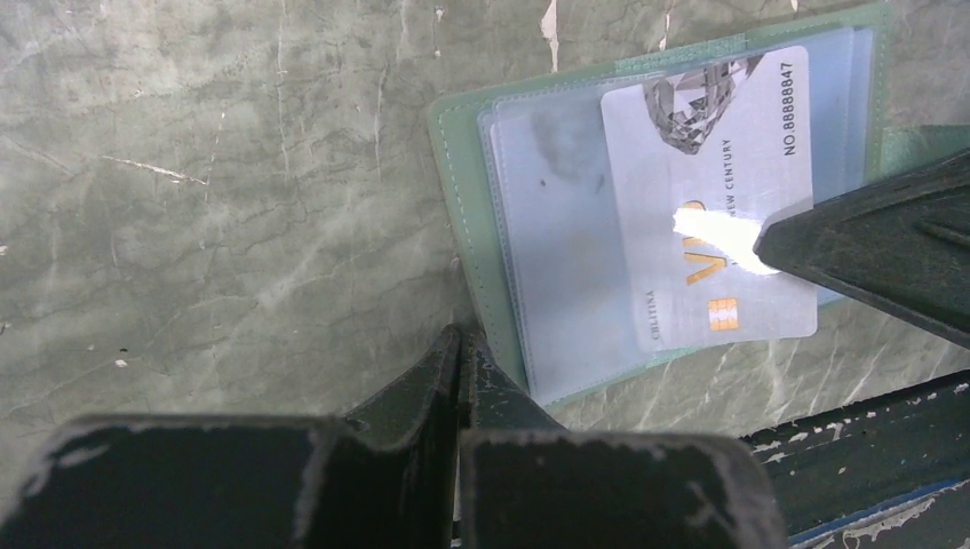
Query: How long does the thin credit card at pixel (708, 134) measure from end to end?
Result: 83 mm
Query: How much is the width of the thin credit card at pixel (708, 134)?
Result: 53 mm
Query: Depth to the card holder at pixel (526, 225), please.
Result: 143 mm
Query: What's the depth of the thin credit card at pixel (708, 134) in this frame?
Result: 140 mm
